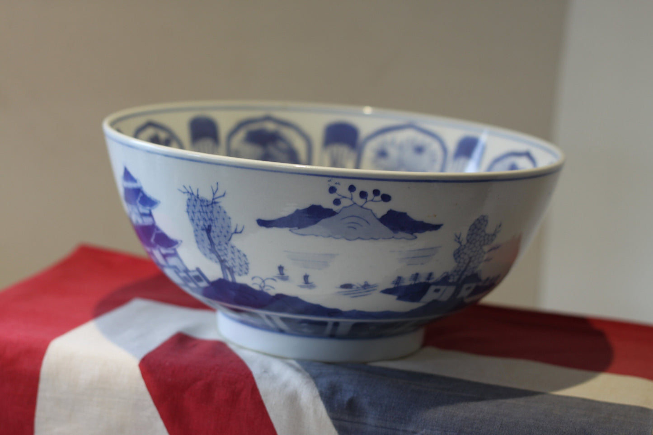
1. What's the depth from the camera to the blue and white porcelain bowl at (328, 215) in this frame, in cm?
About 44.2 centimeters
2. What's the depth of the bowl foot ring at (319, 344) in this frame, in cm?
About 51.3 centimeters
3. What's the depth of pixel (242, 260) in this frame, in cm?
About 46.3 centimeters
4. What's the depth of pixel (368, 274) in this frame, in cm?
About 45.8 centimeters
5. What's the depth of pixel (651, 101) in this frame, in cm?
About 74.4 centimeters
